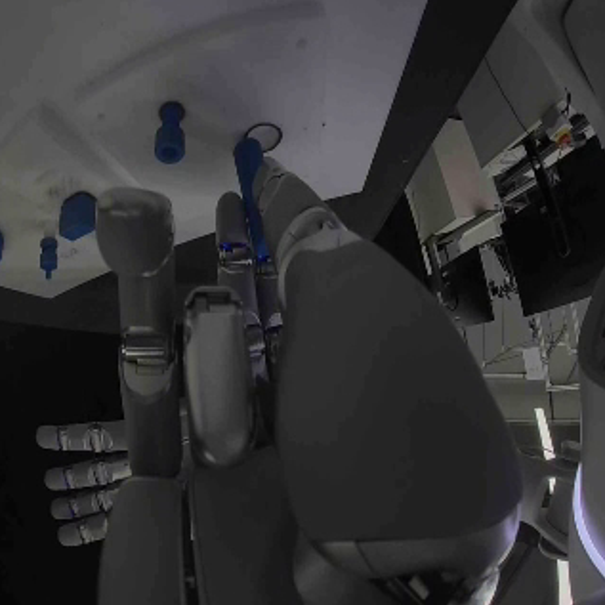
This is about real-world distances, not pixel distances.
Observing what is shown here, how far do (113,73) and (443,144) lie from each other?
164.9 cm

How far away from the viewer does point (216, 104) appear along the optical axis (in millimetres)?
103

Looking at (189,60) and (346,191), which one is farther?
(346,191)

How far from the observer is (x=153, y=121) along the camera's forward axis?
0.10m

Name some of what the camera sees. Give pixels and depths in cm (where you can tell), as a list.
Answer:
- blue peg (172, 128): 9.2 cm
- tiny blue pin (50, 252)

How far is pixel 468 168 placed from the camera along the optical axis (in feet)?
4.15

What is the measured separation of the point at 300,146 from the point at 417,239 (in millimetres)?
1388

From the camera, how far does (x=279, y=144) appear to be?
0.14 m

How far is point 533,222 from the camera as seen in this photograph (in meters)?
0.72

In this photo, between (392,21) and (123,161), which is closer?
(392,21)

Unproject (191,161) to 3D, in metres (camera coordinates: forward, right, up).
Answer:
(0.133, -0.065, 0.065)

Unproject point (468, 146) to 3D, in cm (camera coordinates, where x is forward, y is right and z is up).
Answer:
(128.4, 103.8, 78.5)

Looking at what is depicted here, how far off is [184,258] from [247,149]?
17.3 centimetres

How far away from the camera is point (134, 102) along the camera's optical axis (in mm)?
85

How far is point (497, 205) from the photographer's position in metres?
1.26

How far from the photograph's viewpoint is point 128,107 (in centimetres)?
8.6

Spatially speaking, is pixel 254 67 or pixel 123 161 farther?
pixel 123 161

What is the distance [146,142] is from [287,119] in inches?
2.96
